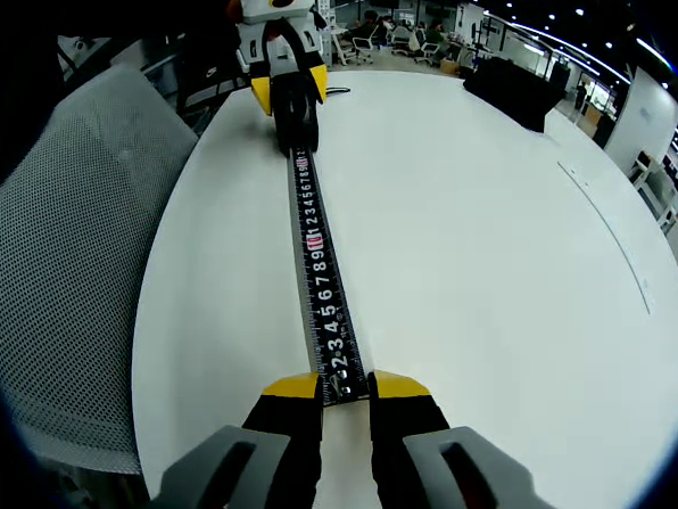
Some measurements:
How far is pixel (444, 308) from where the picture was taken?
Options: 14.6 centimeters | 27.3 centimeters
14.6 centimeters
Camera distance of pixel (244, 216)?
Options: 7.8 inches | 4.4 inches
7.8 inches
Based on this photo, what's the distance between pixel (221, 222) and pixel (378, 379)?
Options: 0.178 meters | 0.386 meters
0.178 meters
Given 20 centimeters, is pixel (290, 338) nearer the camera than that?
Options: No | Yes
Yes
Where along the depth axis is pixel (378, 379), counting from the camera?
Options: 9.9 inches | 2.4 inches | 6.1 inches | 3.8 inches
3.8 inches
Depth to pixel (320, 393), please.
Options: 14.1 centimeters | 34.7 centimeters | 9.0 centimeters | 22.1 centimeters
9.0 centimeters
